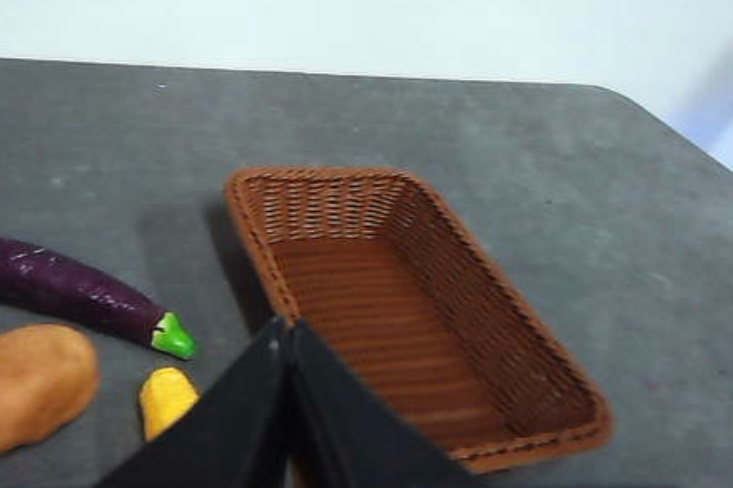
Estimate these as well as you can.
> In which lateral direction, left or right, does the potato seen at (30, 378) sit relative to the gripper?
For the potato seen at (30, 378), it's left.
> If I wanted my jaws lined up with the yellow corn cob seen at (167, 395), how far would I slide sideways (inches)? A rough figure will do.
3 inches left.
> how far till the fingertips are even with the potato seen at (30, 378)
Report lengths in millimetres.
Estimated 230 millimetres.
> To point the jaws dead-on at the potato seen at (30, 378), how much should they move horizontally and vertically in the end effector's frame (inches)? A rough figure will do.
It's 5 inches left and 6 inches down.
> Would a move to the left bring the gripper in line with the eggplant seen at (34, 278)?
Yes
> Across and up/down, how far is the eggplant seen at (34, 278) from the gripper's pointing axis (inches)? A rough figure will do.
Shift 7 inches left and 6 inches down.
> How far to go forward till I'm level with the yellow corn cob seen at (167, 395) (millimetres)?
About 263 millimetres.
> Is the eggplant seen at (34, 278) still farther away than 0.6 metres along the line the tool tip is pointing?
No
